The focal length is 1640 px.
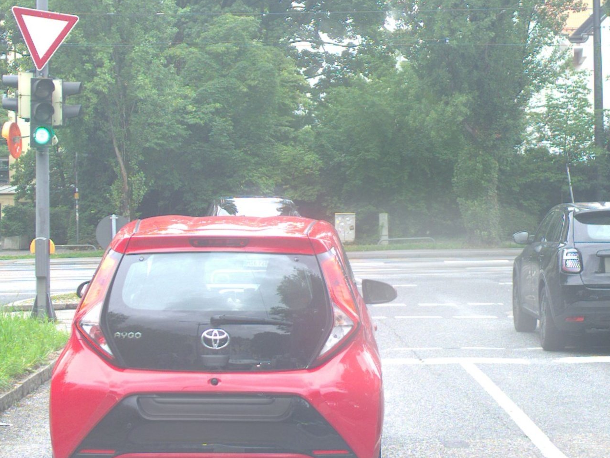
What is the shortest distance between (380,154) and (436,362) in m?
42.2

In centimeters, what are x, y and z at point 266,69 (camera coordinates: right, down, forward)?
(-138, -570, 5908)

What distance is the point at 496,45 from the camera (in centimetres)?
4929

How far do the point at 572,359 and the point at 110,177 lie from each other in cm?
4348

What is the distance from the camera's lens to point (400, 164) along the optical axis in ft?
193

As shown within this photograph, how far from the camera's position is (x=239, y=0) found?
237 ft

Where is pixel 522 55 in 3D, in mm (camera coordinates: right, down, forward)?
(6641, -5249, 50106)

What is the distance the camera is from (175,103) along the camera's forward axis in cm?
5096

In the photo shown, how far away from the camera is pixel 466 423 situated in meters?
11.5

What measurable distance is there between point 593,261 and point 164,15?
119 feet

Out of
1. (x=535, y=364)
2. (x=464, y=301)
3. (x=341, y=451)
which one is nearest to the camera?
(x=341, y=451)

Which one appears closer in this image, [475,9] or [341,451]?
[341,451]

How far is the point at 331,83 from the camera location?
2882 inches

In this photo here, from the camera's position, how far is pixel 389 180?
58411 millimetres

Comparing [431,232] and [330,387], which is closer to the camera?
[330,387]

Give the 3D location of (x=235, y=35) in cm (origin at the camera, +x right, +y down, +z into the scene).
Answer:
(-252, -700, 5977)

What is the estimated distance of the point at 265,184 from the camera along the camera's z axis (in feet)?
190

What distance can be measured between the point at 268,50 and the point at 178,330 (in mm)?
52362

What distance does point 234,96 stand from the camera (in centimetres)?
5793

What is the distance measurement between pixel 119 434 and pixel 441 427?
14.3 ft

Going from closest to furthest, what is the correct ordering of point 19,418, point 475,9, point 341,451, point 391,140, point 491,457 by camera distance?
point 341,451 → point 491,457 → point 19,418 → point 475,9 → point 391,140

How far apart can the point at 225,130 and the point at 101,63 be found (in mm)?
4878

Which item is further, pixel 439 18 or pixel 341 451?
pixel 439 18
